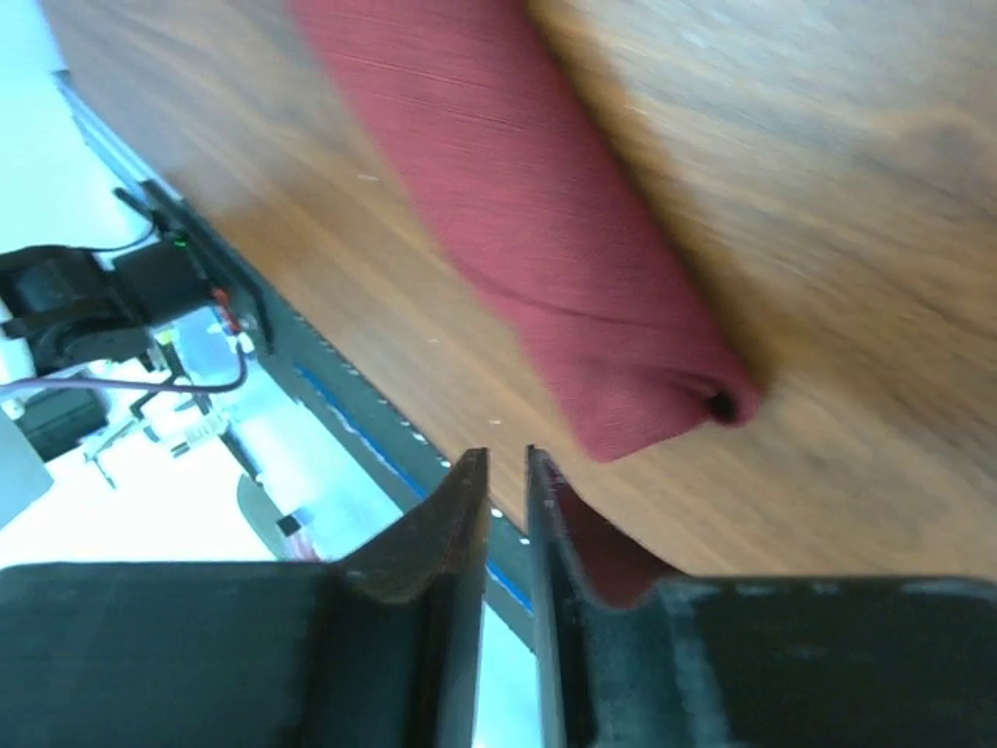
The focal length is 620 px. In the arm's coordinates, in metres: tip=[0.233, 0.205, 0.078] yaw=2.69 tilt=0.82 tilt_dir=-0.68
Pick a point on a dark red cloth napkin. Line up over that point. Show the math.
Dark red cloth napkin: pixel (455, 84)
Spot straight below the gripper: (589, 397)
Offset right in the picture: about -0.057 m
Offset up in the picture: about 0.067 m
Picture right, in the arm's axes = (cos(yaw), sin(yaw)) = (cos(2.69), sin(2.69)) = (-0.900, 0.436)
Picture up, in the arm's axes = (-sin(yaw), cos(yaw)) = (-0.436, -0.900)
Move = offset right * picture right + offset up * picture up = -0.057 * (-0.900, 0.436) + 0.067 * (-0.436, -0.900) = (0.022, -0.085) m
Goal = tip + move = (0.233, 0.205) + (0.022, -0.085) = (0.255, 0.120) m
Length of the move = sqrt(0.022^2 + (-0.085)^2) = 0.088 m
Lined up before the move (within 0.02 m)? 0.088 >= 0.02, so no
